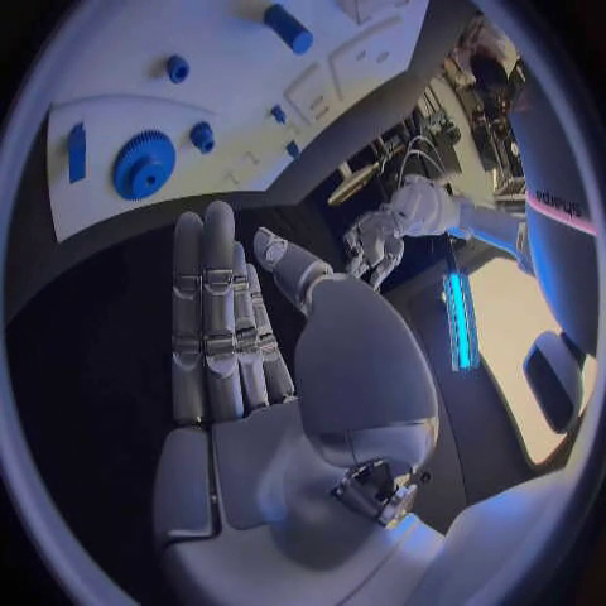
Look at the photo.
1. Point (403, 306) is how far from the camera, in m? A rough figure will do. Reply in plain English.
Approximately 2.20 m.
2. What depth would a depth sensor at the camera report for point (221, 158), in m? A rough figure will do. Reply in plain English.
The camera is 0.18 m from point (221, 158).
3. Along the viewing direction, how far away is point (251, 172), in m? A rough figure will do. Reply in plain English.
I'd estimate 0.26 m.
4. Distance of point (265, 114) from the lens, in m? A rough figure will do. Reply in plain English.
0.16 m.
